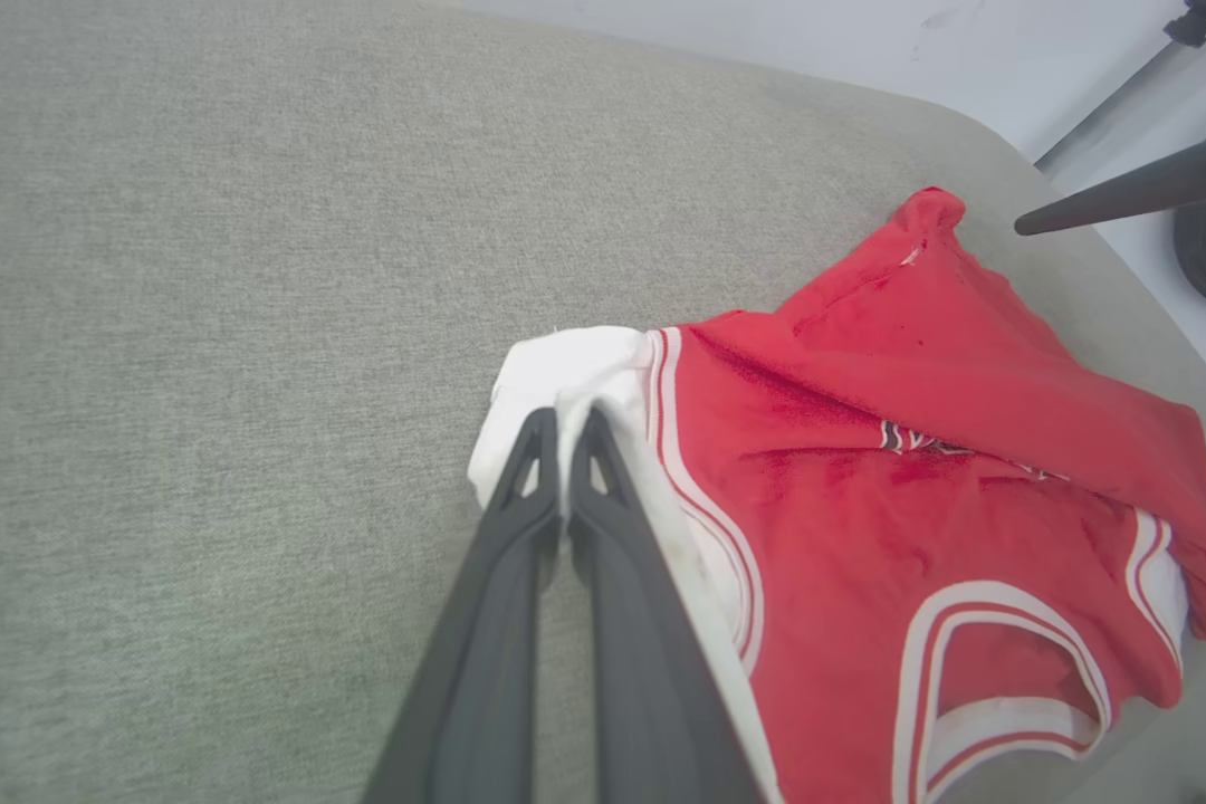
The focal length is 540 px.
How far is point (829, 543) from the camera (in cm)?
19.7
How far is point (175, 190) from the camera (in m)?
0.196
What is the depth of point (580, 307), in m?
0.224
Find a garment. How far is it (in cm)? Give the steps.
Position in the image: (953, 509)
Endpoints: (847, 256), (1048, 750)
Size in the image = √((1048 - 847)² + (750 - 256)²) = 533 px
Real size ≈ 22.8 cm
Depth = focal length · real size / size in the image = 540 · 22.8 / 533 = 23.1 cm
